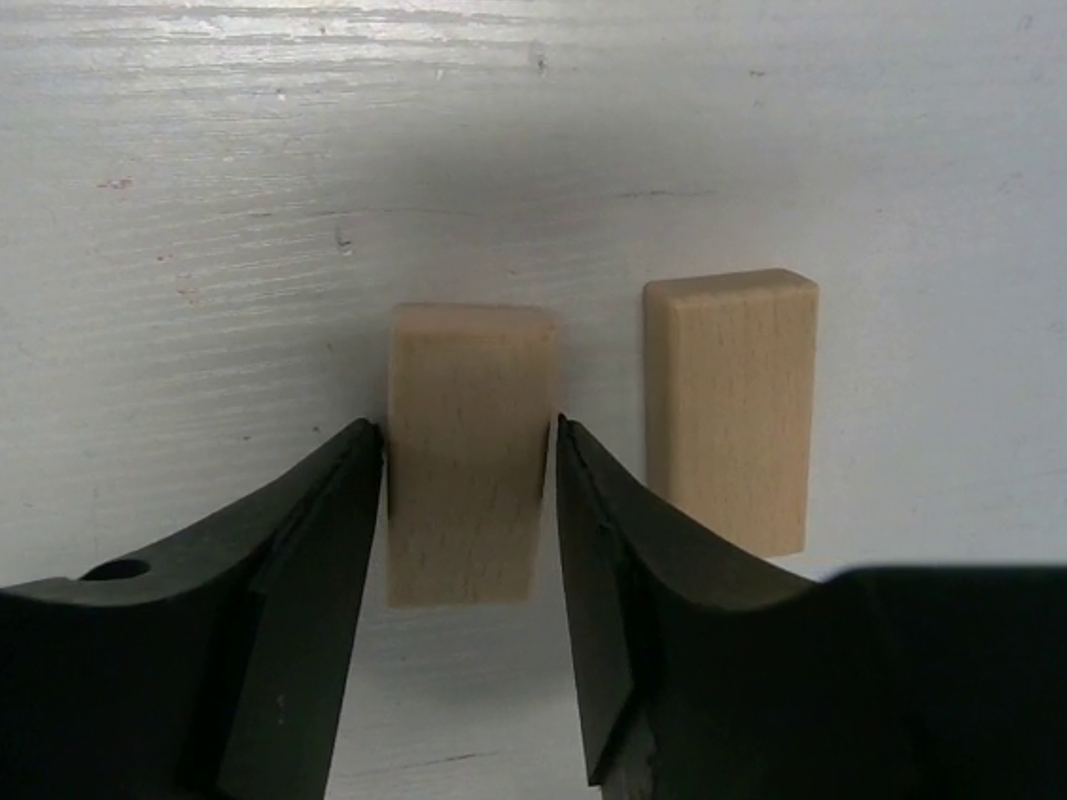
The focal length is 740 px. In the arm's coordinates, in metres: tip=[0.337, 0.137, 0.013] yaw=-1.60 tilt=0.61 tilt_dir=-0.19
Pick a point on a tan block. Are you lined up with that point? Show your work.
Tan block: at (470, 413)
Where the gripper would land, going straight down: (466, 439)
Error right in the image: about 0.000 m
Error up in the image: about 0.010 m
Image right, in the arm's axes = (cos(yaw), sin(yaw)) = (cos(-1.60), sin(-1.60)) = (-0.029, -1.000)
Image up, in the arm's axes = (-sin(yaw), cos(yaw)) = (1.000, -0.029)
Move = error right * image right + error up * image up = 0.000 * (-0.029, -1.000) + 0.010 * (1.000, -0.029) = (0.010, 0.000) m
New position = tip + move = (0.337, 0.137) + (0.010, 0.000) = (0.347, 0.137) m
Length of the move = sqrt(0.010^2 + 0.000^2) = 0.010 m
Lined up (within 0.02 m)? 0.010 < 0.02, so yes
